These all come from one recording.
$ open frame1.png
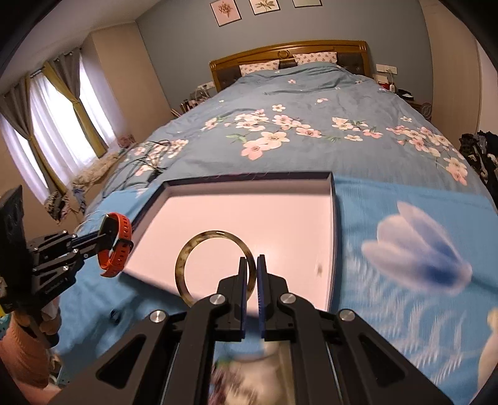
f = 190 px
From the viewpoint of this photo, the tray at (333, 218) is 7.6 in away.
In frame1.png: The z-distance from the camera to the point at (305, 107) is 30.4 in.
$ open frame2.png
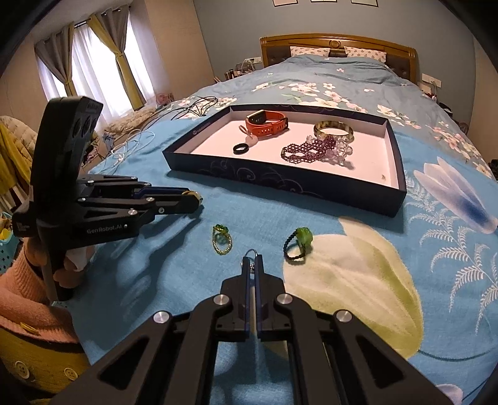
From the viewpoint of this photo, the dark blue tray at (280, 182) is 7.2 in away.
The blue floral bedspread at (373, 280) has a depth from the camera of 4.4 in.
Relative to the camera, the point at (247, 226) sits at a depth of 6.6 in.
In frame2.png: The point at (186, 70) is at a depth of 78.3 in.
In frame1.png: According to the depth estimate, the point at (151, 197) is 12.4 in from the camera.
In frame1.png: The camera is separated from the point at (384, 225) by 7.4 in.
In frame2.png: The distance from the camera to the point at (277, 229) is 6.3 in.
